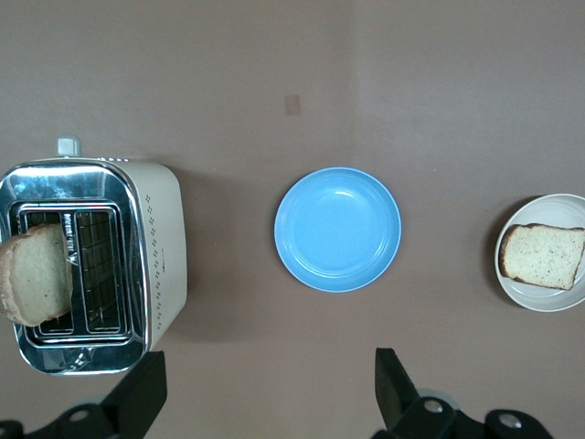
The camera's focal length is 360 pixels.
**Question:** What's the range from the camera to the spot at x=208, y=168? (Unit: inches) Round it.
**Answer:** about 22 in

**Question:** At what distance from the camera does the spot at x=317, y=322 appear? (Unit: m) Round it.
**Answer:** about 0.60 m

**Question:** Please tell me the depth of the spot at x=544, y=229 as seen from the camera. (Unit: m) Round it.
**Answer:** about 0.57 m

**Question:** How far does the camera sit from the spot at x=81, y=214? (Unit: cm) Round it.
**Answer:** about 39 cm

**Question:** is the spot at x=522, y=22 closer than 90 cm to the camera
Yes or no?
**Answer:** yes

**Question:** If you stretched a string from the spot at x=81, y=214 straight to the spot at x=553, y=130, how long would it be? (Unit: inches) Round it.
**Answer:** about 27 in

